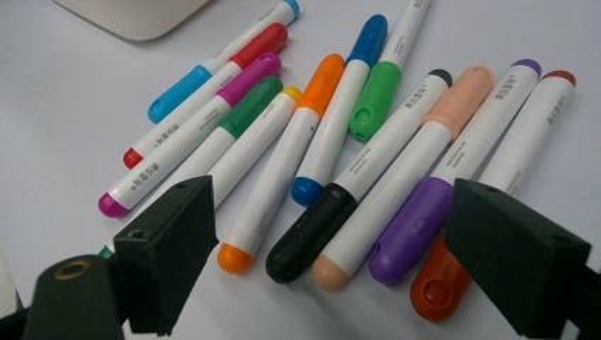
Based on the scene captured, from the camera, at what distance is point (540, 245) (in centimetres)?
6.1

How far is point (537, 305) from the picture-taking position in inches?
2.43

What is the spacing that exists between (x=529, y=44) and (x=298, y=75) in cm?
13.7

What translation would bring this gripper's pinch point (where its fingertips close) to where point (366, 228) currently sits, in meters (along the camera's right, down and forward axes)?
(0.018, 0.017, 0.013)

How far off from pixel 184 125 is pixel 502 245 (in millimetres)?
167

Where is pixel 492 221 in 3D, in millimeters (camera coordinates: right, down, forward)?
(46, 12, 74)

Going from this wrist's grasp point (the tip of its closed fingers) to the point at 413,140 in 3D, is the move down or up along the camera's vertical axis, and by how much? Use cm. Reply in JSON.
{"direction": "up", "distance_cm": 2.0}

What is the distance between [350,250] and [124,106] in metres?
0.195

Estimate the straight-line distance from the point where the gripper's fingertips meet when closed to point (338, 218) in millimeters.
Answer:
24

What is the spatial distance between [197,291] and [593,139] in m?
0.192

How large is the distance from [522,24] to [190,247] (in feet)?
0.737

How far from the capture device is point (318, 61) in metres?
0.207

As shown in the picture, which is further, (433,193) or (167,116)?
(167,116)

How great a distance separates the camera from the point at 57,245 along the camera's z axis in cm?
16.9

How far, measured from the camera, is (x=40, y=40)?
0.990ft

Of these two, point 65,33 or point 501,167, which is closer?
point 501,167

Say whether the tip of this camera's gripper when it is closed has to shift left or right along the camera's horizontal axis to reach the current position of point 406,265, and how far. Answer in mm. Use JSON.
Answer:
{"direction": "right", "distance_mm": 31}

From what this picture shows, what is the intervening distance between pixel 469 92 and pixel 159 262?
14.8 centimetres

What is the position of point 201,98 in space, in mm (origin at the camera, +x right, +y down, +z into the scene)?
(-61, -45, 193)

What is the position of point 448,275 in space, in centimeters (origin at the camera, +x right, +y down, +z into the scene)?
(5.3, 3.8, 11.0)

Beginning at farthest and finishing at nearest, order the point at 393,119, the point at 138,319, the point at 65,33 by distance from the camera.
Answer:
1. the point at 65,33
2. the point at 393,119
3. the point at 138,319

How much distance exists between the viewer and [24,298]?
155 mm

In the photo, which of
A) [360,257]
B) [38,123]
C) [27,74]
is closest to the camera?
[360,257]

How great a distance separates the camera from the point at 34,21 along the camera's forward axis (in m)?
0.326

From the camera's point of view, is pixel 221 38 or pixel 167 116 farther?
pixel 221 38

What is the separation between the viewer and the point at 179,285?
2.81 inches

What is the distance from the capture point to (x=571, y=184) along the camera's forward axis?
5.16 inches
